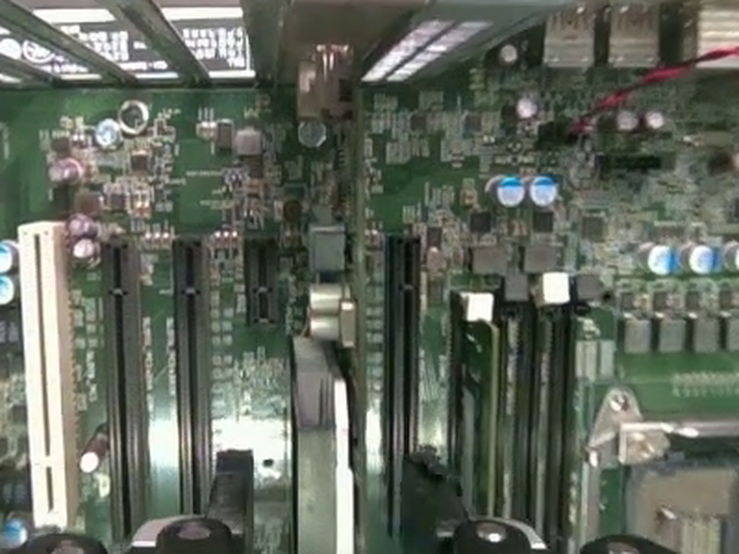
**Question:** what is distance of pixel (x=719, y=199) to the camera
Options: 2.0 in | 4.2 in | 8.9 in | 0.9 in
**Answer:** 8.9 in

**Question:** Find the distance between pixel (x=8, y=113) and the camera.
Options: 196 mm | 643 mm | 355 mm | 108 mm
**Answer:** 196 mm

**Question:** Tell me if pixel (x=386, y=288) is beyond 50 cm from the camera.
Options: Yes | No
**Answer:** No

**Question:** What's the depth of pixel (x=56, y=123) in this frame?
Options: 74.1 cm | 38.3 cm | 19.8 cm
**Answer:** 19.8 cm

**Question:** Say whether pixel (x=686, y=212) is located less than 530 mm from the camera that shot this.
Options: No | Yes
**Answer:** Yes

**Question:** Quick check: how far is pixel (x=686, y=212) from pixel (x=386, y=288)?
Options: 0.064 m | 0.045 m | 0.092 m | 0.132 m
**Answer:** 0.092 m

